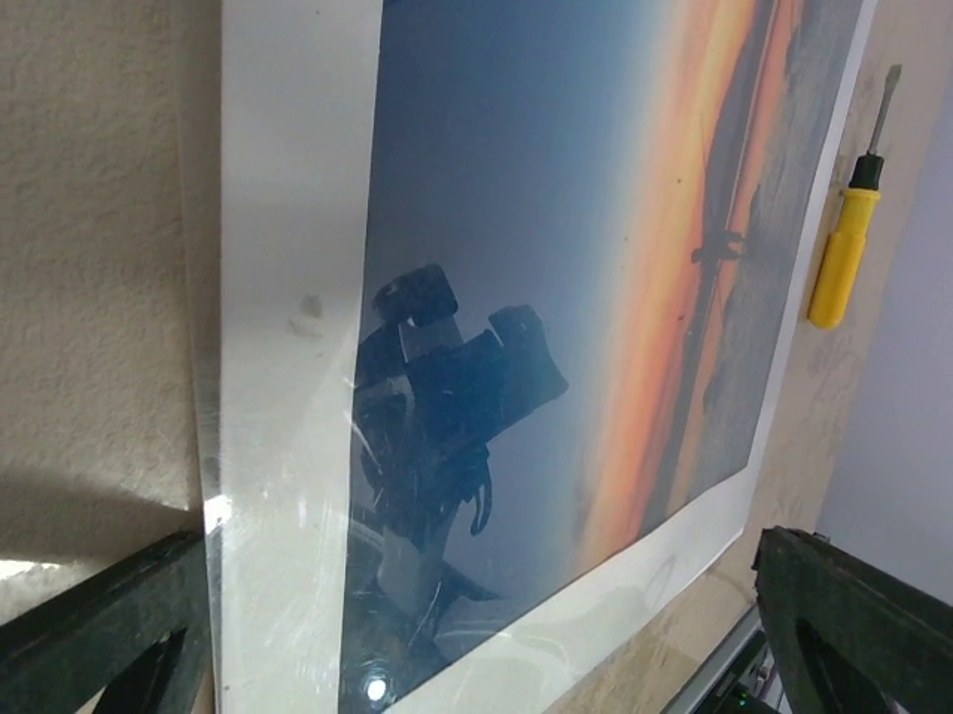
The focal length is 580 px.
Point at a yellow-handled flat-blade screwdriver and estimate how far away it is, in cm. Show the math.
Location: (861, 194)
Edge pixels: (821, 326), (899, 66)
Span in pixels = sqrt((899 - 821)^2 + (326 - 66)^2) = 271 px
Physical span: about 16.7 cm
Depth = focal length * physical span / span in pixels = 580 * 16.7 / 271 = 35.7 cm
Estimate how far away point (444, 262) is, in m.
0.115
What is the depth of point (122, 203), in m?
0.075
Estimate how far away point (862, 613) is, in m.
0.068
